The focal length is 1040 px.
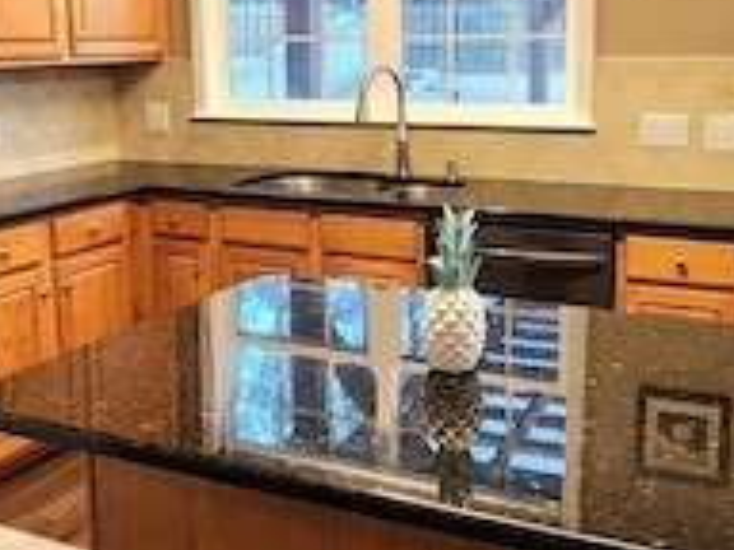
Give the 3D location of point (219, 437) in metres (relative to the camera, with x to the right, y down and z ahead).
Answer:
(-0.20, 0.21, 1.41)

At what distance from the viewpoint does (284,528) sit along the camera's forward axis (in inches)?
60.1

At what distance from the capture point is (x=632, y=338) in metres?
1.82

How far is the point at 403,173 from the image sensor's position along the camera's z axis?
152 inches

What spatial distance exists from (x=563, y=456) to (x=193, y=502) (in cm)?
58

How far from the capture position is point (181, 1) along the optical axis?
420 centimetres

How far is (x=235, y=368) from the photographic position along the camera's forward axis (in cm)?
169

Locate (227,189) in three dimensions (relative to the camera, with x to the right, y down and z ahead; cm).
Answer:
(-49, -31, 367)

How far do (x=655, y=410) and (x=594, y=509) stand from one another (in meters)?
0.34

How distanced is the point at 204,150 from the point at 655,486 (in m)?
3.31

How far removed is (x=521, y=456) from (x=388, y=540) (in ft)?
0.80

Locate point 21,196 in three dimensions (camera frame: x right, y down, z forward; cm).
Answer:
(-118, -28, 355)

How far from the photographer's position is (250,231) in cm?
360

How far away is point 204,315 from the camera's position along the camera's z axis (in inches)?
78.6

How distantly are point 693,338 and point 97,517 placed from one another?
1.05m

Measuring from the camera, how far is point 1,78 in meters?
3.89

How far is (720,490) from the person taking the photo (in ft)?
4.06
